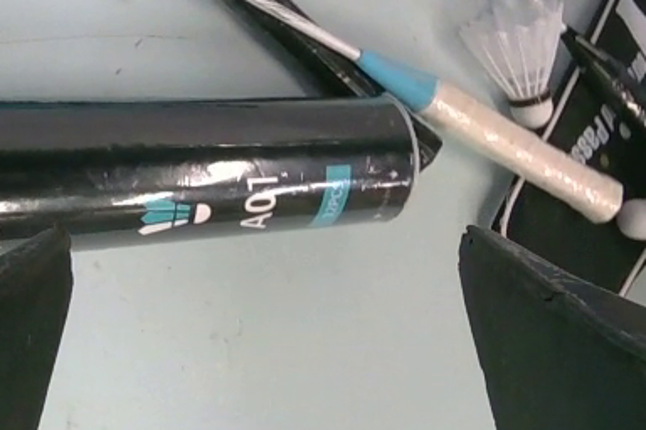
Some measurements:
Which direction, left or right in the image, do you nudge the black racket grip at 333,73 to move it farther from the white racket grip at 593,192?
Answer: left
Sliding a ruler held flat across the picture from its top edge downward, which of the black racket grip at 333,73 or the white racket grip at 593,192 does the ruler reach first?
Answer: the black racket grip
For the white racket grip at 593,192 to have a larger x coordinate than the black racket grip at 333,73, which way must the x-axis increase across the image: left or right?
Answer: right
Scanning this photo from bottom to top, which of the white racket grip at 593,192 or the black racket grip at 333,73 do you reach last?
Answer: the black racket grip
